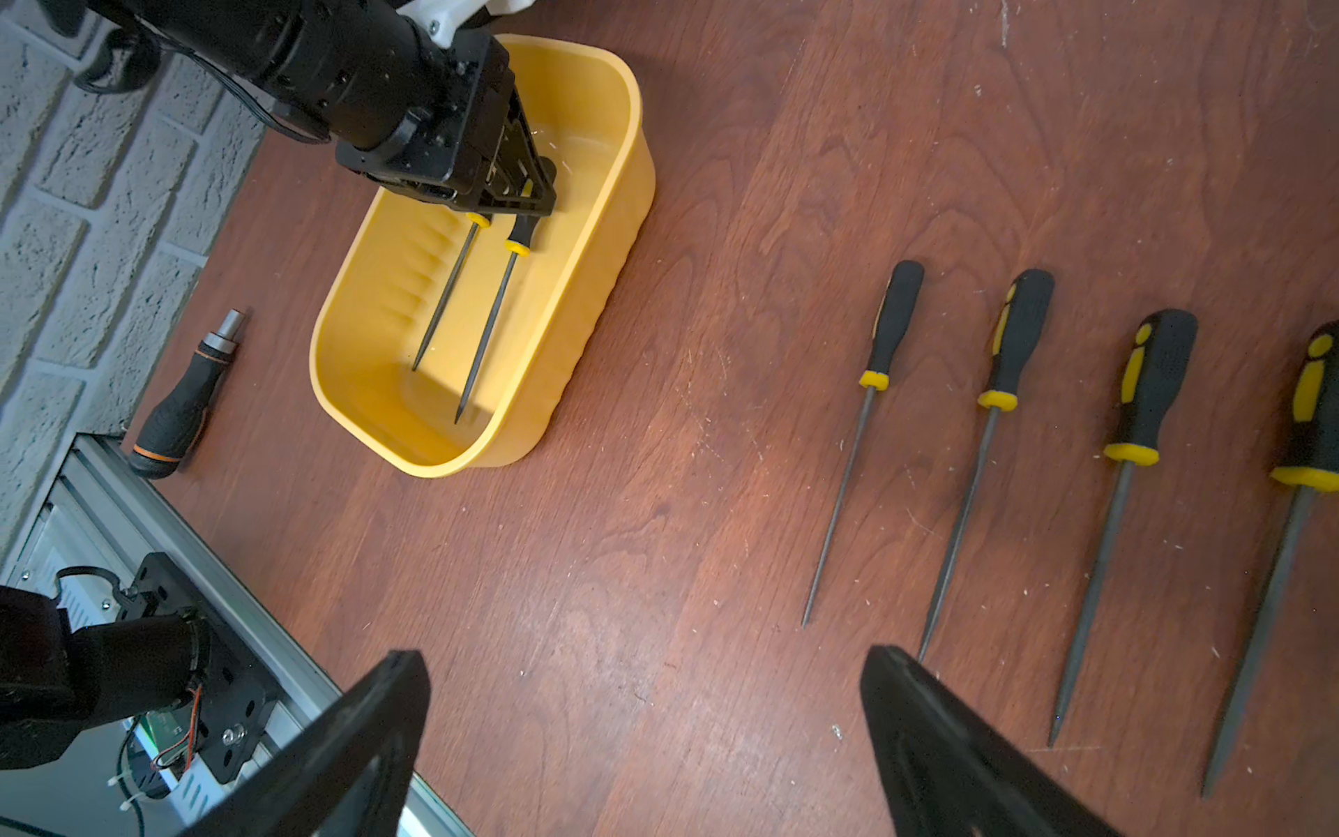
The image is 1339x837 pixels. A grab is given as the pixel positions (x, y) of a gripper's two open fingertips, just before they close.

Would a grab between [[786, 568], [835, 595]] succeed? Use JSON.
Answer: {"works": false, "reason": "off_balance"}

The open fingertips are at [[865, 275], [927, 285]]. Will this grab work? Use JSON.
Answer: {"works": false, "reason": "off_balance"}

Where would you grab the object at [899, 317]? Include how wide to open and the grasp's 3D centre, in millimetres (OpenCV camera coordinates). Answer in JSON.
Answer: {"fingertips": [[831, 435], [882, 452]], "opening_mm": 25, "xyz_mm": [105, 14, 238]}

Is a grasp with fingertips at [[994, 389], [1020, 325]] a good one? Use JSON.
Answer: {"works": false, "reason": "too_narrow"}

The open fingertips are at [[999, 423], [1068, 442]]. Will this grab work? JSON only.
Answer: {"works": false, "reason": "finger_hits_object"}

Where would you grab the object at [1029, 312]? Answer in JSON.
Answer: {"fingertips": [[947, 448], [1012, 469]]}

